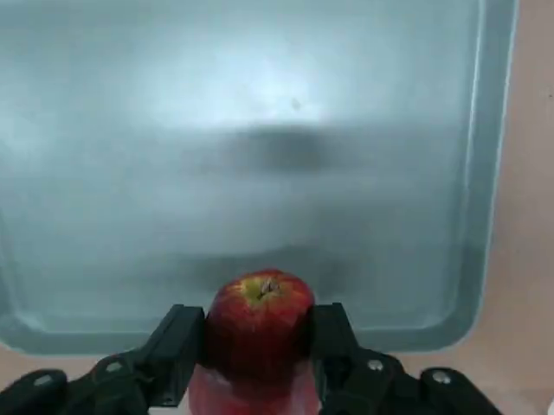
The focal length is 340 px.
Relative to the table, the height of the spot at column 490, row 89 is zero inches.
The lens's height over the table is nine inches.
